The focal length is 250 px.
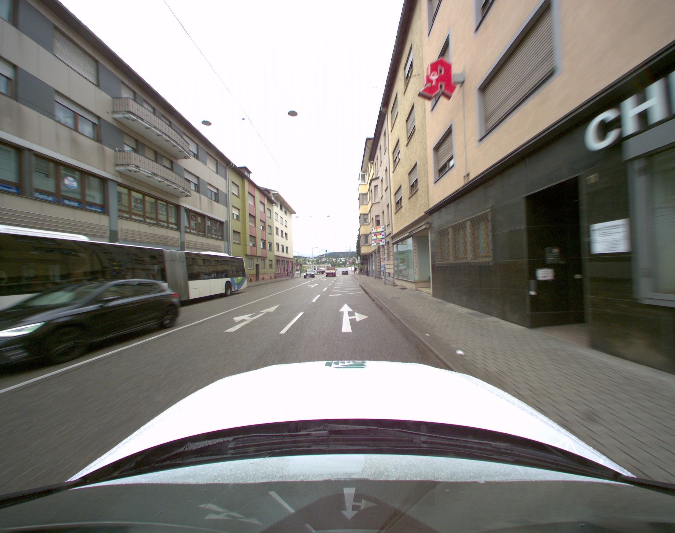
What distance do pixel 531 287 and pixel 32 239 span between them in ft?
40.1

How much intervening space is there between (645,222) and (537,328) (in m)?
2.89

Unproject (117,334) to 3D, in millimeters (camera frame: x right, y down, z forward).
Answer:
(-4775, 1454, 5359)

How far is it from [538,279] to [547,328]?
1039mm

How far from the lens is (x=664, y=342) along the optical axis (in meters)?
3.10

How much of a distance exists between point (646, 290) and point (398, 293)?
11.1 m

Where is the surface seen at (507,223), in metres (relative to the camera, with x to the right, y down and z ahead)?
(3.96, -0.97, 6.03)

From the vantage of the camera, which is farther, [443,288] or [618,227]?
[443,288]

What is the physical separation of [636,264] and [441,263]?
705cm

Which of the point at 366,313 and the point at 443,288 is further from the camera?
the point at 443,288

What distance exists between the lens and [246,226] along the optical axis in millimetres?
32946

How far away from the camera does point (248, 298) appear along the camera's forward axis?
587 inches

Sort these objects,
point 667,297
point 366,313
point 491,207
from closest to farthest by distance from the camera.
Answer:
point 667,297 → point 491,207 → point 366,313

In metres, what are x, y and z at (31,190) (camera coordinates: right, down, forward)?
(-13.00, -3.06, 10.57)

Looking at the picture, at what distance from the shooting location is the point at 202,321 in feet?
27.1

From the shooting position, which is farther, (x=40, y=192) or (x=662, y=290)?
(x=40, y=192)

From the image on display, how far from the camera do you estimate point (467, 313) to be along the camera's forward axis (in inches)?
304

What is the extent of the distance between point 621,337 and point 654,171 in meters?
2.27

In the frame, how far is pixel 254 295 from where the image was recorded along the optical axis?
16.5 meters

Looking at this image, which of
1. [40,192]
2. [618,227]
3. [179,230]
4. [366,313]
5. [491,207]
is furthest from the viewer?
[179,230]

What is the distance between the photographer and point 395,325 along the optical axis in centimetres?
712

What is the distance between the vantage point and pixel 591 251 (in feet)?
13.1

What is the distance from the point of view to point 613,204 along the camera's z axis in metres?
3.66
